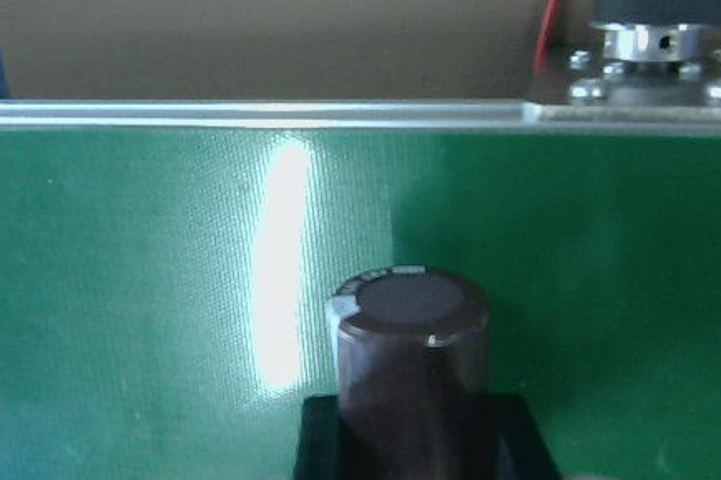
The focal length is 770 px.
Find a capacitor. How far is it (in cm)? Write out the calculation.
Location: (409, 324)
Edges: (340, 412), (483, 411)
Apparent size = √((483 - 340)² + (412 - 411)²) = 143 px
Real size ≈ 2.7 cm
Depth = focal length × real size / apparent size = 770 × 2.7 / 143 = 14.5 cm
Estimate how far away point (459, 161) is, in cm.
15.4
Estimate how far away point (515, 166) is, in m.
0.15
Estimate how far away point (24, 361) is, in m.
0.20
